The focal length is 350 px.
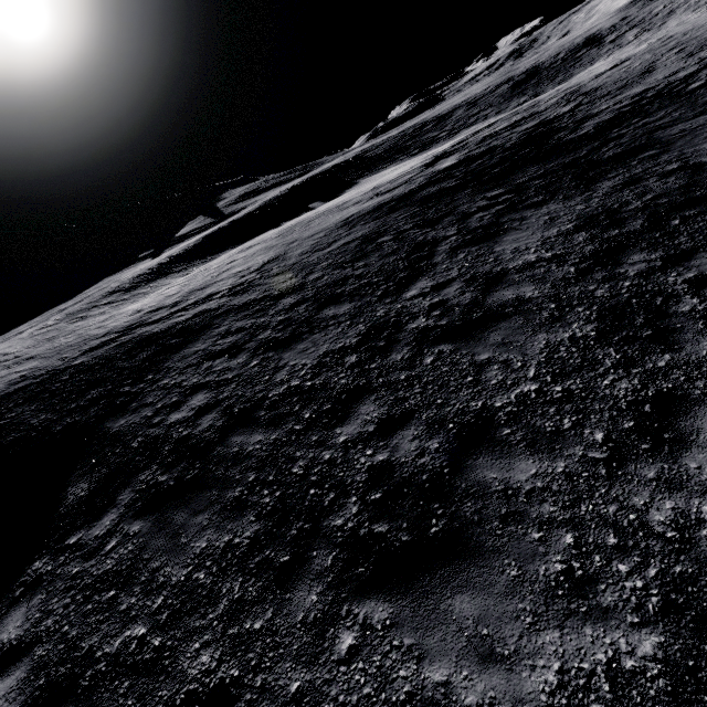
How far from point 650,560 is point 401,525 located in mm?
2285

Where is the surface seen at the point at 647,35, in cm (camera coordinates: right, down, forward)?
(2426, -2617, 2912)

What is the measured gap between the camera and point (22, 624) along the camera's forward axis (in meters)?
4.93

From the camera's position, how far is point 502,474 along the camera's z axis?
4.15 metres

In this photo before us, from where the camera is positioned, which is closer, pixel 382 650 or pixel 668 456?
pixel 382 650

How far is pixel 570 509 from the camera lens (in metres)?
3.63

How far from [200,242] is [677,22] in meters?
41.3

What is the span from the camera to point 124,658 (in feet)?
13.2

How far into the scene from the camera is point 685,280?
5695 millimetres

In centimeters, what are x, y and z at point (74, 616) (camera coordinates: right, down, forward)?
(-369, 348, 467)

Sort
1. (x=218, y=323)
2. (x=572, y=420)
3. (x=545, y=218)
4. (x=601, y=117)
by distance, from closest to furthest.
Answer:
(x=572, y=420), (x=545, y=218), (x=218, y=323), (x=601, y=117)

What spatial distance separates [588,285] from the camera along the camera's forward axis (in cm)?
639

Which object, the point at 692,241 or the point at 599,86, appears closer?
the point at 692,241

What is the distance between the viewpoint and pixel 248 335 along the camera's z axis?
9594 millimetres

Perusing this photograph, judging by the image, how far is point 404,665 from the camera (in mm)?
3135

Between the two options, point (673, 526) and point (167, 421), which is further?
point (167, 421)

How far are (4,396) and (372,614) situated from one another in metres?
13.5

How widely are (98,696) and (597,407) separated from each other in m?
6.58

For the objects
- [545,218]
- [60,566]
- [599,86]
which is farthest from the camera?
[599,86]

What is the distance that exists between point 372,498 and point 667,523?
2.94 metres

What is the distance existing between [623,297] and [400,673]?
615 centimetres

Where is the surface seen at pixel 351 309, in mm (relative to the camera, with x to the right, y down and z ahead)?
(-41, -1077, 8727)

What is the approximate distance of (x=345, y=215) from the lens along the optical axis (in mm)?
16922
